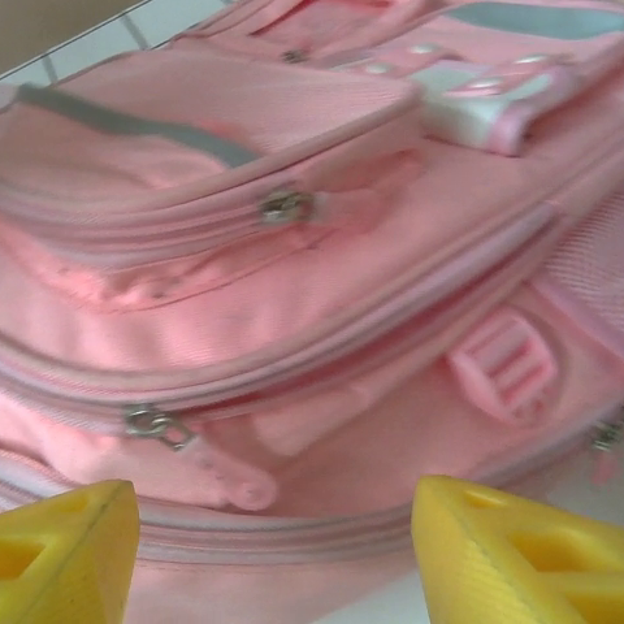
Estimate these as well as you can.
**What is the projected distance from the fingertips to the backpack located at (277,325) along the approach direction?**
0.057 meters forward.

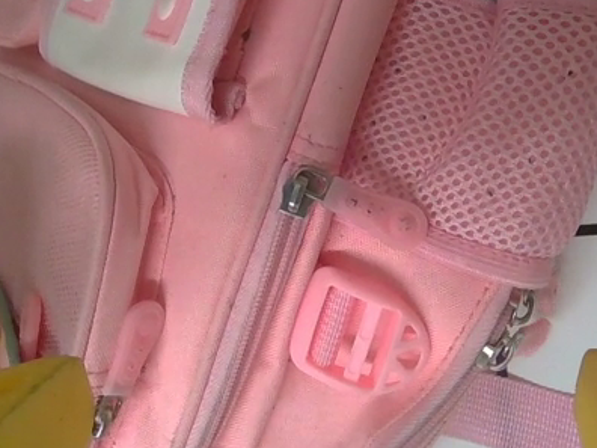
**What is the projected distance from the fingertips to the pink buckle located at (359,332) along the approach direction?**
0.069 meters forward.

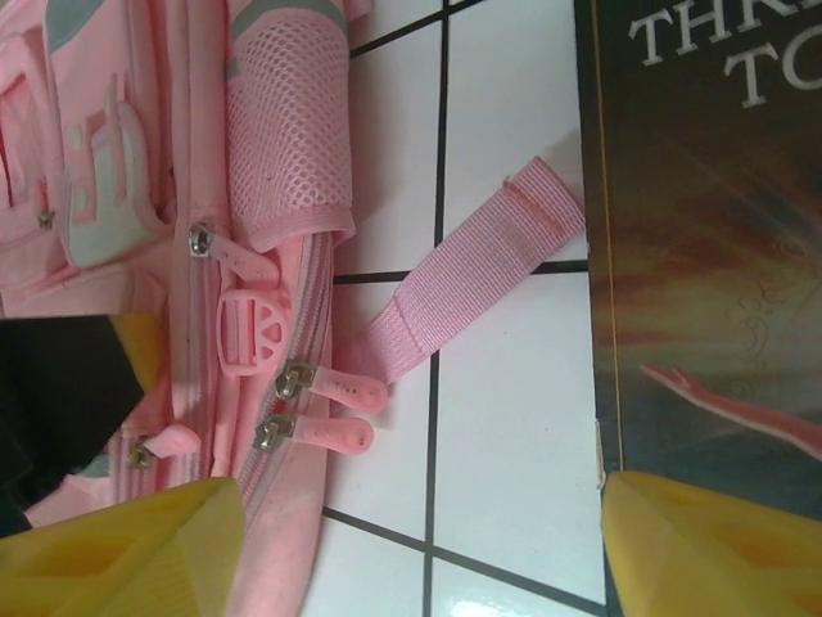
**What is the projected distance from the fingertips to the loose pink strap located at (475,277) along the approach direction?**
0.097 meters forward.

